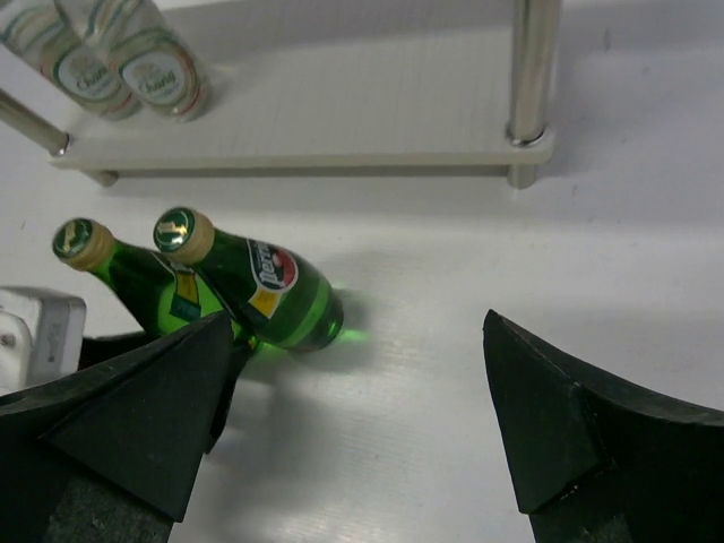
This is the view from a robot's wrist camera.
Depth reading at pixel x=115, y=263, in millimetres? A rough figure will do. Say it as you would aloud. two hundred eight millimetres
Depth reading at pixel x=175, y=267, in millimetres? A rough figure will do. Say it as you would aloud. two hundred thirty-seven millimetres
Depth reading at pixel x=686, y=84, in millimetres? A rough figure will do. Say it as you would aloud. three hundred seventy-one millimetres
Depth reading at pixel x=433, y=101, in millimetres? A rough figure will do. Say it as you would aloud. three hundred fifty-two millimetres
